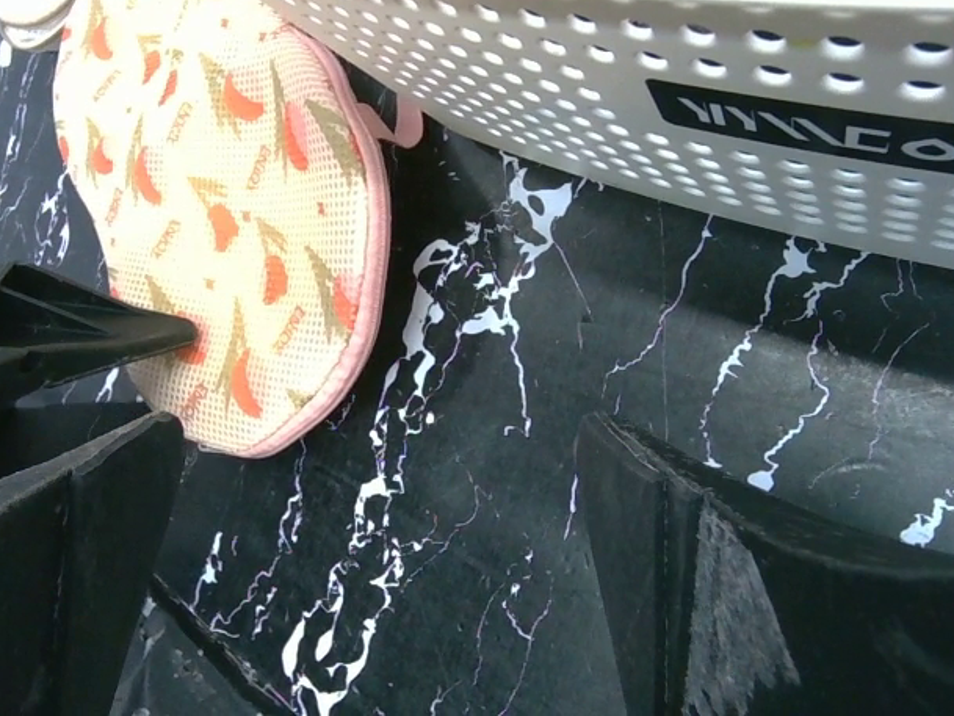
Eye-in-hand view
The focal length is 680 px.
Prompt: To reach the white perforated plastic basket located at (835, 105) from the image centre, should the gripper move away from or towards the image's left edge?
Response: Away from.

Prompt: Is the white perforated plastic basket located at (835, 105) most distant from the left or right edge of the photo?
Response: Left.

